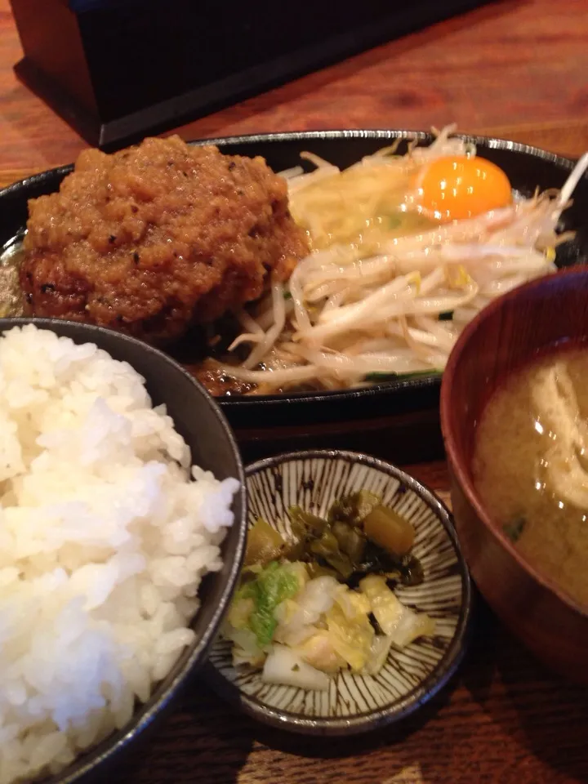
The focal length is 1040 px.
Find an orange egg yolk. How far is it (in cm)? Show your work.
Pixel: (462, 188)
Endpoints: (419, 190), (510, 185)
Apparent size = √((510 - 419)² + (190 - 185)²) = 91 px
Physical size ≈ 4.4 cm
Depth = focal length × physical size / apparent size = 1040 × 4.4 / 91 = 50.3 cm
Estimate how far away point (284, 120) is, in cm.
61.5
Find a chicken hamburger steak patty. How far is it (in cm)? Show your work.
Pixel: (158, 239)
Endpoints: (23, 264), (290, 215)
Apparent size = √((290 - 23)² + (264 - 215)²) = 271 px
Physical size ≈ 10.8 cm
Depth = focal length × physical size / apparent size = 1040 × 10.8 / 271 = 41.4 cm
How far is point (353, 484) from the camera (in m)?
0.38
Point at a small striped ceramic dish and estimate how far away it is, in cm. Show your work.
Pixel: (429, 598)
Endpoints: (353, 732), (365, 456)
Apparent size = √((365 - 353)² + (732 - 456)²) = 276 px
Physical size ≈ 9.2 cm
Depth = focal length × physical size / apparent size = 1040 × 9.2 / 276 = 34.7 cm
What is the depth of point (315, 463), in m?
0.38
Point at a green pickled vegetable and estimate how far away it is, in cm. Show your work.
Pixel: (268, 598)
Endpoints: (257, 642), (279, 564)
Apparent size = √((279 - 257)² + (642 - 564)²) = 81 px
Physical size ≈ 2.7 cm
Depth = focal length × physical size / apparent size = 1040 × 2.7 / 81 = 34.7 cm
